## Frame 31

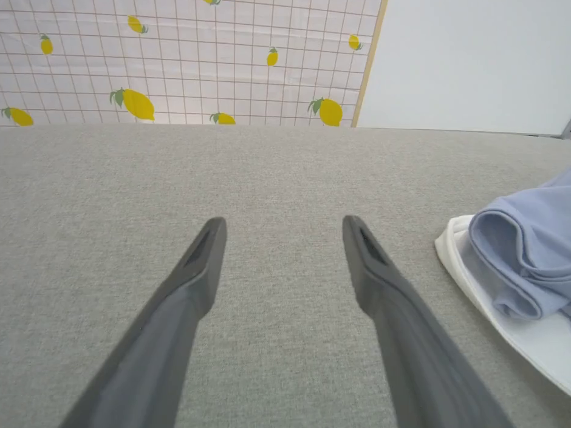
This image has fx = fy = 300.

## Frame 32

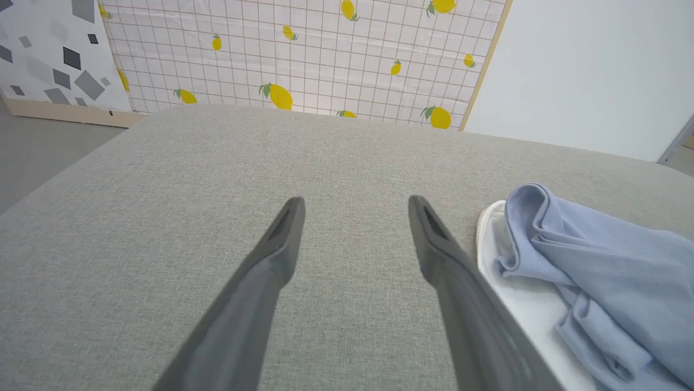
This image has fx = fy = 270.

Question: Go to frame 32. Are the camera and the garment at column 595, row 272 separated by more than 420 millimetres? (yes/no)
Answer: no

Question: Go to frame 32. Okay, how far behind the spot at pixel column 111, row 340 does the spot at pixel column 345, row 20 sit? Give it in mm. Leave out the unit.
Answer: 651

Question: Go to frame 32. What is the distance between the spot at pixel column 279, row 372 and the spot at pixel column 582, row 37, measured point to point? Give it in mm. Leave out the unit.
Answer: 1385

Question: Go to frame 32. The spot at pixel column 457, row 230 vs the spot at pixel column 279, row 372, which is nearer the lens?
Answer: spot at pixel column 279, row 372

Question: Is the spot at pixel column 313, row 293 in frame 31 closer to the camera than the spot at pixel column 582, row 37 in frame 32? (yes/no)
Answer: yes

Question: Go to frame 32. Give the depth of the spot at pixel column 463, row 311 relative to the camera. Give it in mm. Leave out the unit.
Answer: 64

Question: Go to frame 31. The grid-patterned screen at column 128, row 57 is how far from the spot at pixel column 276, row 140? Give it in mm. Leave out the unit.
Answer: 648

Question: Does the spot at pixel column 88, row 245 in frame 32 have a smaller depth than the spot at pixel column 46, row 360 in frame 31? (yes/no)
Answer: no

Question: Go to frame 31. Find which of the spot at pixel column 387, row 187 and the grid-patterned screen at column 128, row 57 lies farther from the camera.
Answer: grid-patterned screen at column 128, row 57

